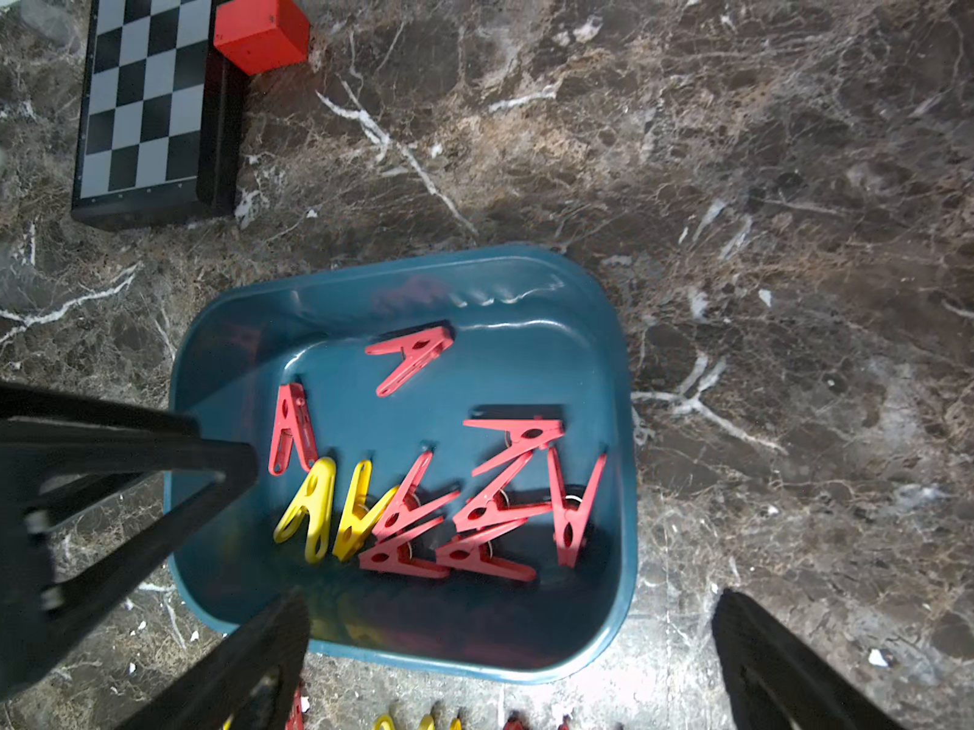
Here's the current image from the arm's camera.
What's the distance between the gripper's fingertips and the red block?
371 millimetres.

From the wrist cam's point of view, where is the black-and-grey checkered board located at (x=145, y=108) relative to the gripper's aim, horizontally and vertically?
Left 276 millimetres and up 118 millimetres.

What distance is the black-and-grey checkered board from the camera at?
309 millimetres.

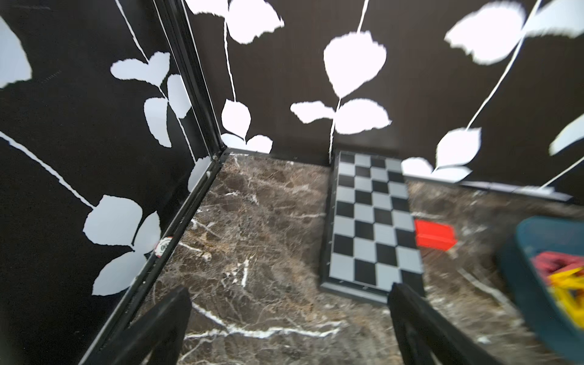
What's the distance between the gripper's fingertips and the board located at (x=373, y=220)?
288 millimetres.

What distance is the box located at (x=517, y=277) from the camera at?
284 millimetres.

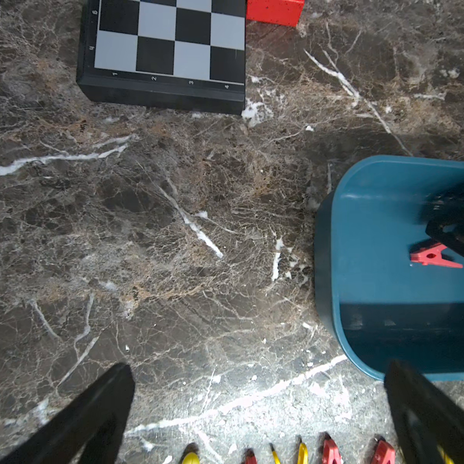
What's the distance between the gripper's fingertips and the box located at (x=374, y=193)?
233 millimetres.

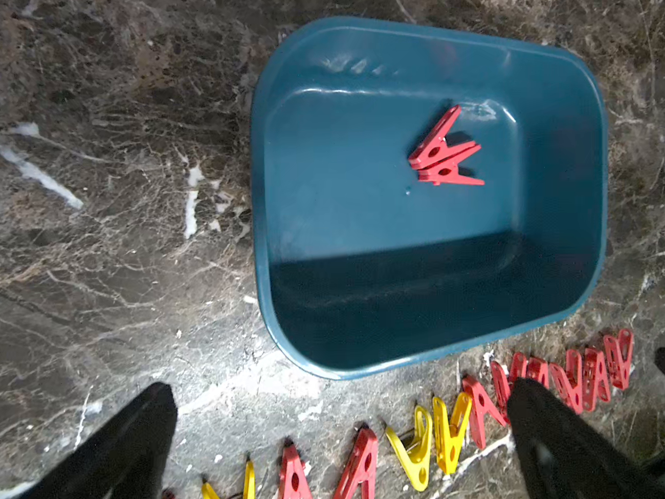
What's the distance between the gripper's fingertips and the teal storage box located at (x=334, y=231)?
140 millimetres.

